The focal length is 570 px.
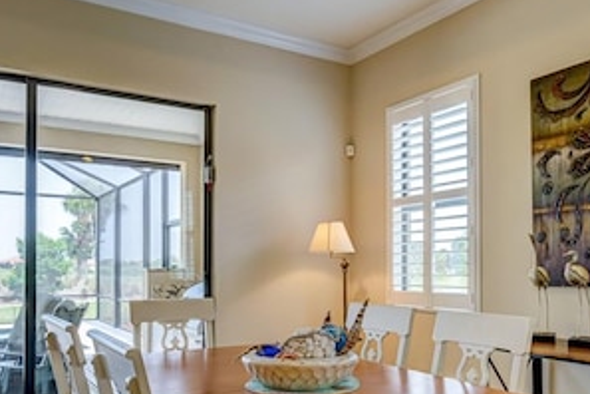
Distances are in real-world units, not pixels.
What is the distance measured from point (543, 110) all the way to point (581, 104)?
0.74 feet

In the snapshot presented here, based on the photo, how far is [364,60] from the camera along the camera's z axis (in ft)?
15.4

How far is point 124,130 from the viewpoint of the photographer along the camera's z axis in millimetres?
4079

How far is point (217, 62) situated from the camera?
424cm

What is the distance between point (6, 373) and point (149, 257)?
1140 mm

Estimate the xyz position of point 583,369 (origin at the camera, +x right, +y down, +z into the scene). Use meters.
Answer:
(1.52, 0.90, 2.78)

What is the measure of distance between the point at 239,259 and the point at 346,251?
0.79m

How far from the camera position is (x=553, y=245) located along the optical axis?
300cm

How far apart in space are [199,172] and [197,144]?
0.20 m

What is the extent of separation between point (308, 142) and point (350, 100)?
1.84ft

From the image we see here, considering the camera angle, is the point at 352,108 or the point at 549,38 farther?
the point at 352,108

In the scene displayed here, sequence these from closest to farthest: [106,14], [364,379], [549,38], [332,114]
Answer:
[364,379], [549,38], [106,14], [332,114]

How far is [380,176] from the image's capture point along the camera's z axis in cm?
438

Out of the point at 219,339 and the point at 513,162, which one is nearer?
the point at 513,162

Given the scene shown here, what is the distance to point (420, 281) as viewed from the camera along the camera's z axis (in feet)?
12.9

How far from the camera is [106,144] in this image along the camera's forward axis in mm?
4004

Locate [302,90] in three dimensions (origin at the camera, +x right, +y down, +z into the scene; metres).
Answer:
(0.08, -0.81, 4.59)

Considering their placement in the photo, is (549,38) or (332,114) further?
(332,114)

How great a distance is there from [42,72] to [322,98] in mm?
2029

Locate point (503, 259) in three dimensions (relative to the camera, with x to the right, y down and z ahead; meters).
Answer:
(1.27, 0.38, 3.32)

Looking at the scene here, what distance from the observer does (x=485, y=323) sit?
203 centimetres

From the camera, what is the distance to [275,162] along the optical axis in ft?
14.5

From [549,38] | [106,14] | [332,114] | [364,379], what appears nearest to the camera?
[364,379]
